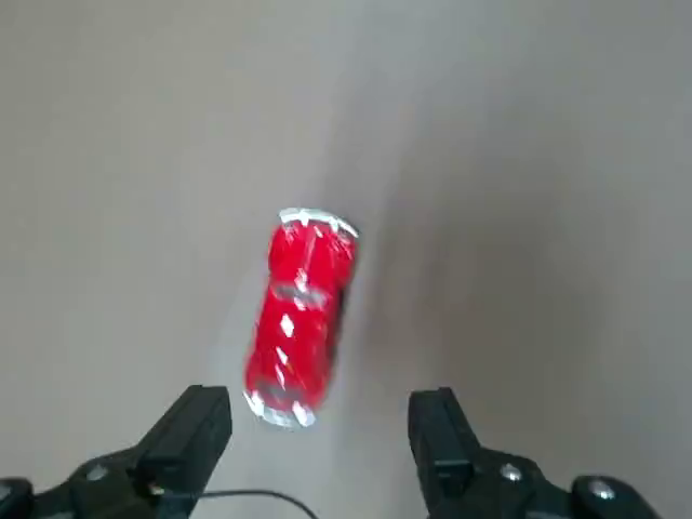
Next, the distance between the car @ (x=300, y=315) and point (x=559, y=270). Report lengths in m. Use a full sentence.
As the crow flies, the car @ (x=300, y=315) to point (x=559, y=270) is 0.144 m.
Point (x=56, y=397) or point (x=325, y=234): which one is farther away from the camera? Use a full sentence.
Of point (x=56, y=397) and point (x=325, y=234), the one with the larger depth is point (x=56, y=397).
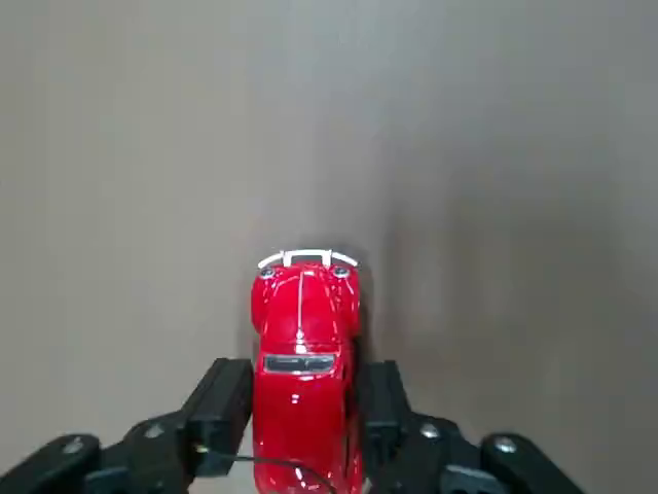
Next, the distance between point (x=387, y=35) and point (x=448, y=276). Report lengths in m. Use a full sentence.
As the crow flies, point (x=387, y=35) to point (x=448, y=276) is 0.108 m.
